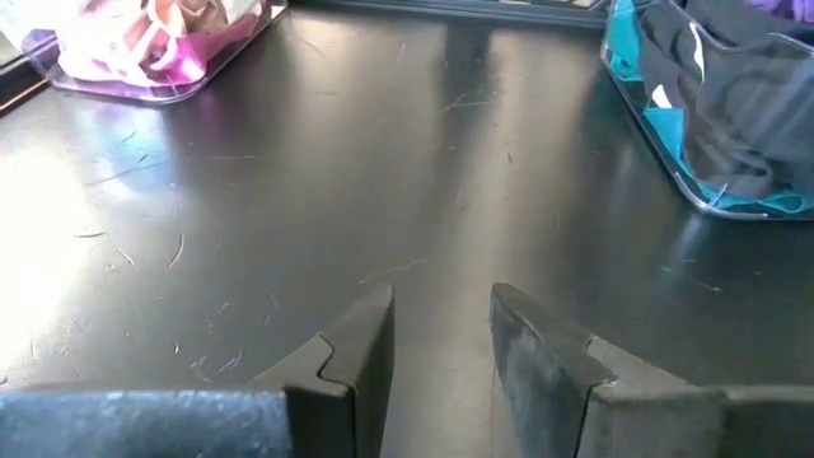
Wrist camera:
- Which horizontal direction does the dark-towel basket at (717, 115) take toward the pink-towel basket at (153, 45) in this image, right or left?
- left
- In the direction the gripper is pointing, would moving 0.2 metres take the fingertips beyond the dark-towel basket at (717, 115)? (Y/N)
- Y
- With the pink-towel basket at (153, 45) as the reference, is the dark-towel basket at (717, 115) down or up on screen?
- down
